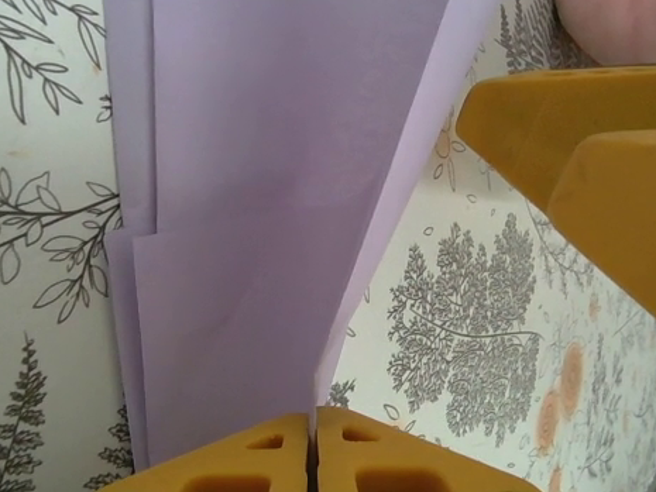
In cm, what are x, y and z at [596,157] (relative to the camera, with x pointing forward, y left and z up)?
(8.6, -4.1, 1.4)

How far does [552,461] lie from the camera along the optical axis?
27.9 cm

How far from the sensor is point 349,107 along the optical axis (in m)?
0.09

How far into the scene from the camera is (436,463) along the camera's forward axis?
0.07 meters

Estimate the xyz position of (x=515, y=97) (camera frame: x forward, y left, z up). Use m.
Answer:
(0.150, -0.050, 0.040)

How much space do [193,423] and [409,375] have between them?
0.274ft

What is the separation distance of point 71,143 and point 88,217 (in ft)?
0.04

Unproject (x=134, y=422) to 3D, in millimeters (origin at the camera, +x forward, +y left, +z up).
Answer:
(92, 32, -29)

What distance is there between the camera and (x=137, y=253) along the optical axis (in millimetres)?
91

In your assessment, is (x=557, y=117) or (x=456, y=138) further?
(x=456, y=138)

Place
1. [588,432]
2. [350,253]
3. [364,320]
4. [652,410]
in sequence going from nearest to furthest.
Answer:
[350,253] < [364,320] < [588,432] < [652,410]

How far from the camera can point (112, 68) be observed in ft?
0.28

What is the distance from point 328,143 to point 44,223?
4.5cm

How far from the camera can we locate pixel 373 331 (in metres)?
0.15

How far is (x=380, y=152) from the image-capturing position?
8.9cm

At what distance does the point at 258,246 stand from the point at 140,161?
2.4 cm

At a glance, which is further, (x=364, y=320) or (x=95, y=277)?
(x=364, y=320)

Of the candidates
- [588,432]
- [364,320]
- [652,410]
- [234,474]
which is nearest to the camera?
[234,474]

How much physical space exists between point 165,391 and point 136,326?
1.3cm

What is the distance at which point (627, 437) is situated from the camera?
0.43 metres

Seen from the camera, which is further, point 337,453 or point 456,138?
point 456,138

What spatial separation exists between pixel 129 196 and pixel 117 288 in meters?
0.01

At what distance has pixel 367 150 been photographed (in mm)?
89
